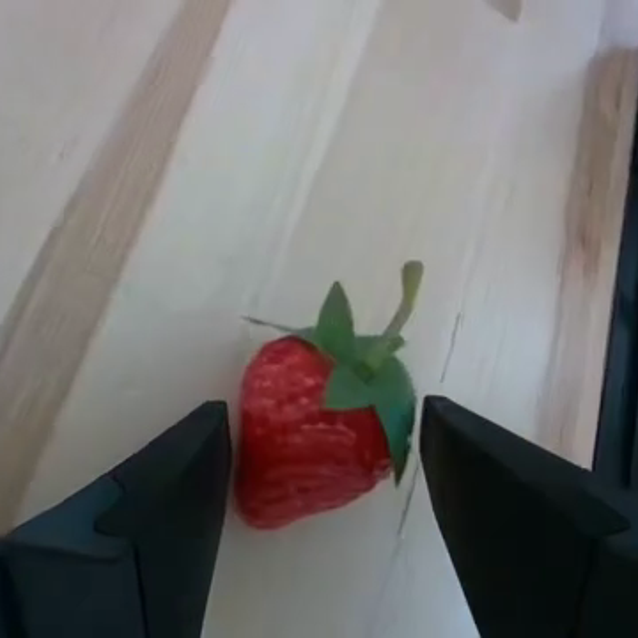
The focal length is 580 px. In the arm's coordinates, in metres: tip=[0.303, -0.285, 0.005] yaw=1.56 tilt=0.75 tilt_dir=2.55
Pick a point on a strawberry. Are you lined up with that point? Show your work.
Strawberry: pixel (319, 431)
Going straight down, the gripper lands at: (321, 425)
Error right in the picture ≈ -0.006 m
Error up in the picture ≈ -0.002 m
Picture right, in the arm's axes = (cos(yaw), sin(yaw)) = (cos(1.56), sin(1.56)) = (0.011, 1.000)
Picture up, in the arm's axes = (-sin(yaw), cos(yaw)) = (-1.000, 0.011)
Move = error right * picture right + error up * picture up = -0.006 * (0.011, 1.000) + (-0.002) * (-1.000, 0.011) = (0.002, -0.006) m
Target = tip + move = (0.303, -0.285) + (0.002, -0.006) = (0.305, -0.291) m
Distance to move = sqrt(0.002^2 + (-0.006)^2) = 0.006 m
Lined up (within 0.02 m)? 0.006 < 0.02, so yes
